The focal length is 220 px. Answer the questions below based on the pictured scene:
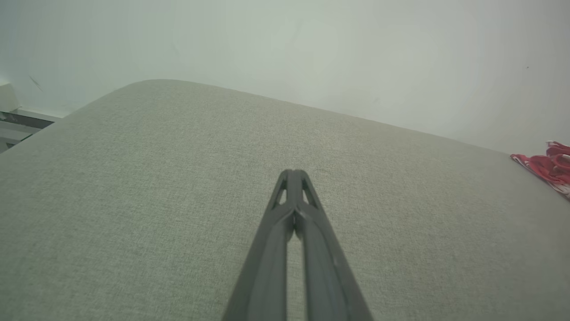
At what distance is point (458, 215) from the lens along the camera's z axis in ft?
0.86

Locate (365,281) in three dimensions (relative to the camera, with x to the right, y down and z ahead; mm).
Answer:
(69, 96, 182)

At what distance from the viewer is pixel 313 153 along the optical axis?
0.976 ft

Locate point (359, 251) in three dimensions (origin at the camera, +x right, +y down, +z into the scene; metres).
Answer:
(0.070, 0.077, 0.201)

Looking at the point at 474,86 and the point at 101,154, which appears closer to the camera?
the point at 101,154

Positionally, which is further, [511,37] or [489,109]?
[489,109]

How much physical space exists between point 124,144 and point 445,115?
812mm

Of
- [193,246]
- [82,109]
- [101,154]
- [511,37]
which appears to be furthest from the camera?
[511,37]

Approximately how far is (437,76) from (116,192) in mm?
762

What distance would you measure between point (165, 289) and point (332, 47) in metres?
0.62

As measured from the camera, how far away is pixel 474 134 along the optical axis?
68.8 centimetres

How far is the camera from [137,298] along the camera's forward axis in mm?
142

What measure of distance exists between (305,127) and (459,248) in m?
0.26

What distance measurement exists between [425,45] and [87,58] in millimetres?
941

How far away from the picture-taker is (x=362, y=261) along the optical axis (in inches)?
7.66

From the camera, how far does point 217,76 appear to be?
0.61 meters

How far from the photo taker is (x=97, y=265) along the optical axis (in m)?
0.15

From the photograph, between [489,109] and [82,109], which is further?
[489,109]

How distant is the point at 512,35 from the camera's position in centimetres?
52.1

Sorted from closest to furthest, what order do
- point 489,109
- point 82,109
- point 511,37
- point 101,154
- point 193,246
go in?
point 193,246 < point 101,154 < point 82,109 < point 511,37 < point 489,109

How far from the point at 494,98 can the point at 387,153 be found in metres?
0.57

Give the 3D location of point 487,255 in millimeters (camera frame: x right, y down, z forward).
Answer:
(223, 95, 226)

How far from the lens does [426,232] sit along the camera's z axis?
0.23 meters
